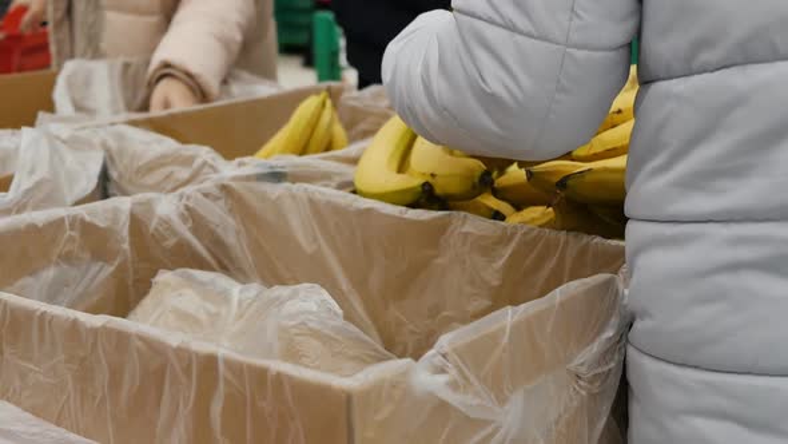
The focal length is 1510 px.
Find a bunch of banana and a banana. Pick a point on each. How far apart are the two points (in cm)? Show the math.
Bunch of banana: pixel (417, 170), depth ≈ 221.4 cm
Banana: pixel (389, 166), depth ≈ 228.3 cm
Gap in the image plane ≈ 4.2 cm
Depth gap = 228.3 - 221.4 = 6.9 cm
Straight-line distance = sqrt(gap in the image plane^2 + depth gap^2) = sqrt(4.2^2 + 6.9^2) = 8.1 cm
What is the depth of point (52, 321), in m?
1.786
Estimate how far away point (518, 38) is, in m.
1.706
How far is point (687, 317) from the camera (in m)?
1.695
